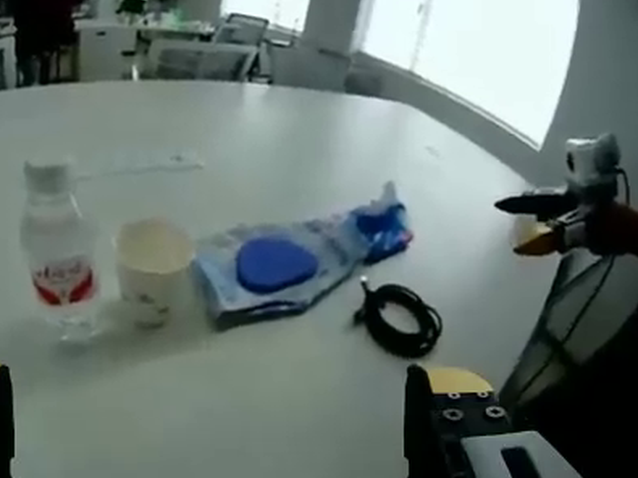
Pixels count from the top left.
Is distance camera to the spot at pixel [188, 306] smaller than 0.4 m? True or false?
True.
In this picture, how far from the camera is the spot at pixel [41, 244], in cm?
About 17.6 cm.
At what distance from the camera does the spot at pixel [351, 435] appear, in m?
About 0.271 m.
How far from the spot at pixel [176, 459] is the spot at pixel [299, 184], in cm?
About 44.1 cm.
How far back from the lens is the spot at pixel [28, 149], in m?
About 0.422 m.
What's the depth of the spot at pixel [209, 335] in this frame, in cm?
About 30.5 cm.
